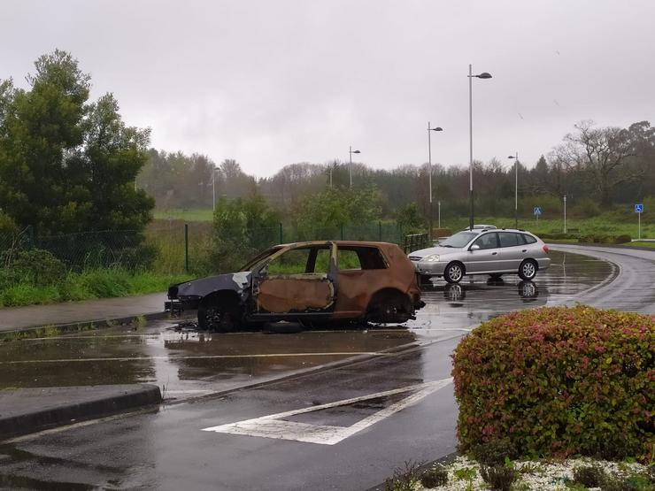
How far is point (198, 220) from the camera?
33.9 metres

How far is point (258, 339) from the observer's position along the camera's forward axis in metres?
12.4

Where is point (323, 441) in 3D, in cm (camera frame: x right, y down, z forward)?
(-3, 155, 615)

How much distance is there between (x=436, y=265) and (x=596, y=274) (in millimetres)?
6971

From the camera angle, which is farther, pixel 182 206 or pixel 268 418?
pixel 182 206

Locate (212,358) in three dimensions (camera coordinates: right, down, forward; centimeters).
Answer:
(-155, 154, 1055)

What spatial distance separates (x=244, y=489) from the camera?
5055 mm

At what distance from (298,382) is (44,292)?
33.0 ft

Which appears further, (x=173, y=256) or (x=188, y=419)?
(x=173, y=256)

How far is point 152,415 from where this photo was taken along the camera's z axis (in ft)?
23.7

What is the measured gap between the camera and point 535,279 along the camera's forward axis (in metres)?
24.6

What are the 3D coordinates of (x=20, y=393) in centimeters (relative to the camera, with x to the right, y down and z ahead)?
(-311, 150, 789)

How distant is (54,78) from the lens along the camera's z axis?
23531 mm

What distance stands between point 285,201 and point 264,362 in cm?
2476

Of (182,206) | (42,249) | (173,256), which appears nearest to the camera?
(42,249)

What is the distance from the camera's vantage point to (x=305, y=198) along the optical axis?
33.7 meters

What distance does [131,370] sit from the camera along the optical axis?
9.67 metres

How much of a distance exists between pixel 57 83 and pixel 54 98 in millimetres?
1370

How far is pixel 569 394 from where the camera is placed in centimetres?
498

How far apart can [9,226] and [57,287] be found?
5.10 metres

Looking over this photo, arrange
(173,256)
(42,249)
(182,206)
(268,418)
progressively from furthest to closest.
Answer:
1. (182,206)
2. (173,256)
3. (42,249)
4. (268,418)

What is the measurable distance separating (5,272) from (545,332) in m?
14.6

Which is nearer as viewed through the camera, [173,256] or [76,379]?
[76,379]
